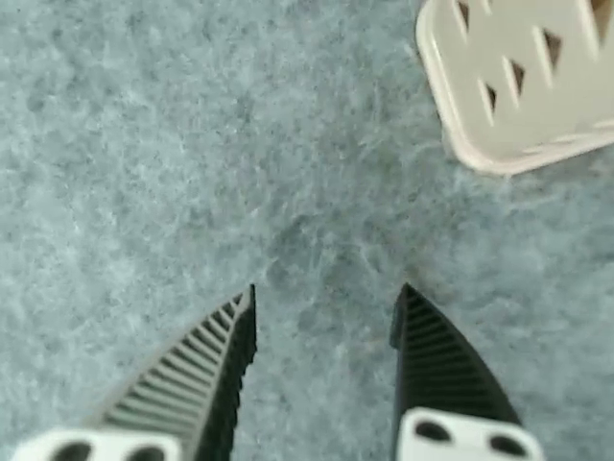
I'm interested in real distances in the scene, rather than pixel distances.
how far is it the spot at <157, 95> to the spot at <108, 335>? 9.0 cm
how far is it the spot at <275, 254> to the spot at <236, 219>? 1.9 cm
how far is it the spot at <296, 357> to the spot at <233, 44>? 11.4 cm
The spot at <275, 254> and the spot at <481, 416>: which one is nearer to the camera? The spot at <481, 416>
